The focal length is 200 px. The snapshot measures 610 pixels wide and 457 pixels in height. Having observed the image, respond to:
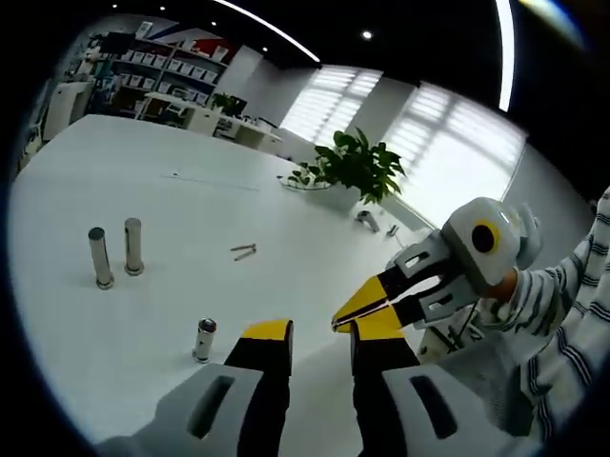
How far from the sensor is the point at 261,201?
513 millimetres

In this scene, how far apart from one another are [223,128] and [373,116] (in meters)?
2.98

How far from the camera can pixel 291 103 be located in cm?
372.4

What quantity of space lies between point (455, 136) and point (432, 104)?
598mm

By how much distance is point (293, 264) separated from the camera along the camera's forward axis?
356mm

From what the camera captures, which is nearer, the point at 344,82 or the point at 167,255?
the point at 167,255

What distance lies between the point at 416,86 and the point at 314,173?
2747mm

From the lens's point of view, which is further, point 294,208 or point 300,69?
point 300,69

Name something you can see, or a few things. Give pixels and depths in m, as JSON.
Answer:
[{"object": "lone metal pin", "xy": [204, 340], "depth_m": 0.117}]

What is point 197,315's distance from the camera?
0.17m

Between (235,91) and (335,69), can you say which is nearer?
(335,69)

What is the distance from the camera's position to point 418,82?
6.838 ft

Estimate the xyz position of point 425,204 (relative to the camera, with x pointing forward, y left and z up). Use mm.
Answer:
(2197, -1303, 347)

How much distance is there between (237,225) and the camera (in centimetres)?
36.2

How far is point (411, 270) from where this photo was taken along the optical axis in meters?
0.15

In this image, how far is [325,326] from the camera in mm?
266

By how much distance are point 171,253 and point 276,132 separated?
4252 mm

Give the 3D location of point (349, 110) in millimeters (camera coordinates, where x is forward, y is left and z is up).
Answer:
(2908, -516, 2037)
